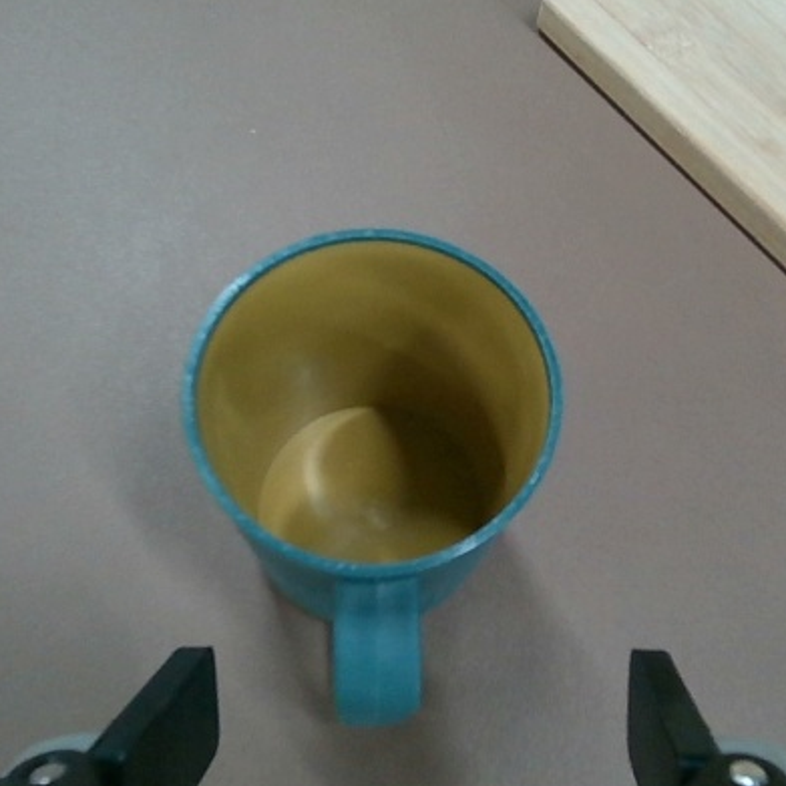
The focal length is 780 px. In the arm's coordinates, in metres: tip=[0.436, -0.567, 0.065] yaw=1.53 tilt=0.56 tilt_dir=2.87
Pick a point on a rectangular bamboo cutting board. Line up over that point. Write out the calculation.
Rectangular bamboo cutting board: at (708, 35)
Spot straight below the gripper: (421, 701)
Gap right in the picture ~ 0.131 m
Gap up in the picture ~ 0.292 m
Picture right, in the arm's axes = (cos(yaw), sin(yaw)) = (cos(1.53), sin(1.53)) = (0.041, 0.999)
Picture up, in the arm's axes = (-sin(yaw), cos(yaw)) = (-0.999, 0.041)
Move = gap right * picture right + gap up * picture up = 0.131 * (0.041, 0.999) + 0.292 * (-0.999, 0.041) = (-0.286, 0.143) m
Target = tip + move = (0.436, -0.567) + (-0.286, 0.143) = (0.150, -0.424) m
Distance to move = sqrt((-0.286)**2 + 0.143**2) = 0.320 m
Lined up before the move (within 0.02 m)? 0.320 >= 0.02, so no
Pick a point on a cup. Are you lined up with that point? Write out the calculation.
Cup: at (372, 388)
Spot straight below the gripper: (421, 701)
Gap right in the picture ~ -0.013 m
Gap up in the picture ~ 0.102 m
Picture right, in the arm's axes = (cos(yaw), sin(yaw)) = (cos(1.53), sin(1.53)) = (0.041, 0.999)
Picture up, in the arm's axes = (-sin(yaw), cos(yaw)) = (-0.999, 0.041)
Move = gap right * picture right + gap up * picture up = -0.013 * (0.041, 0.999) + 0.102 * (-0.999, 0.041) = (-0.102, -0.009) m
Target = tip + move = (0.436, -0.567) + (-0.102, -0.009) = (0.334, -0.576) m
Distance to move = sqrt((-0.102)**2 + (-0.009)**2) = 0.102 m
Lined up (within 0.02 m)? 0.102 >= 0.02, so no
